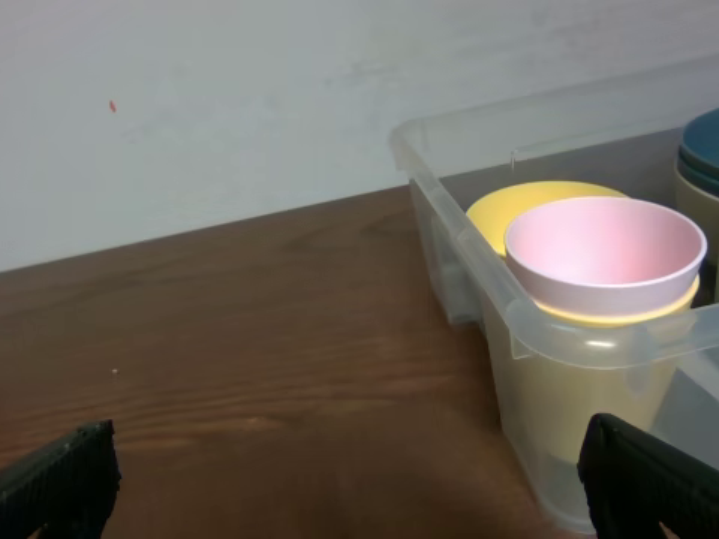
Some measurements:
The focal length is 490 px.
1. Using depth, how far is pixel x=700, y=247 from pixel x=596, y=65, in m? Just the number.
0.461
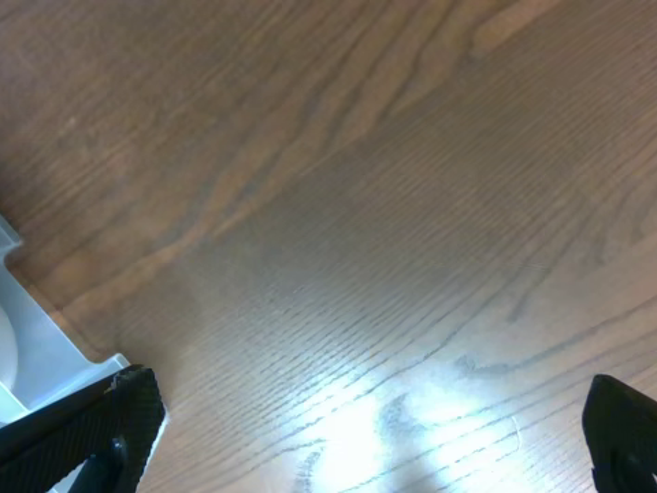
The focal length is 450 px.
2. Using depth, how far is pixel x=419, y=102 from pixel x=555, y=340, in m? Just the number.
0.207
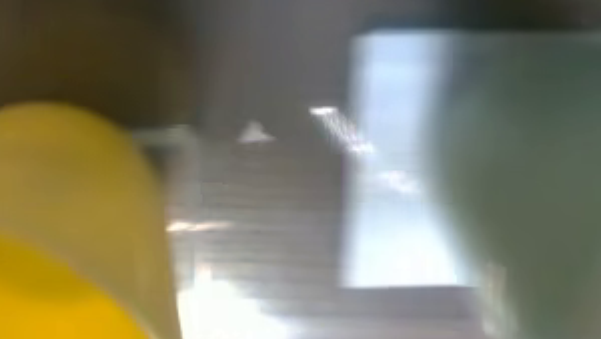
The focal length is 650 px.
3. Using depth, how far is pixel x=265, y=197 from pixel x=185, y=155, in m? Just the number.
0.025
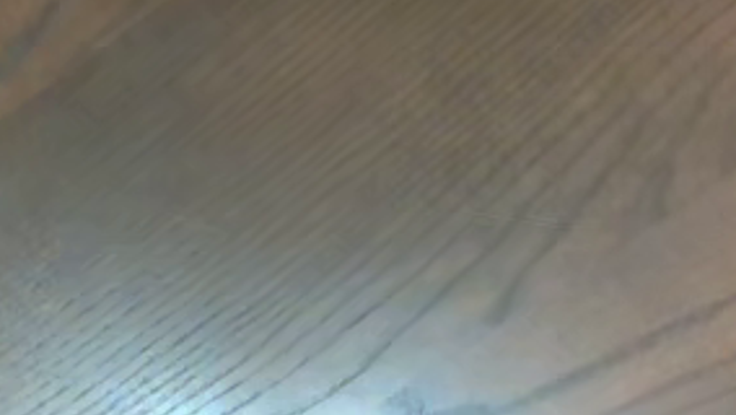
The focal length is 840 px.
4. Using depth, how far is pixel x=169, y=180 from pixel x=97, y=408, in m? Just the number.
0.098
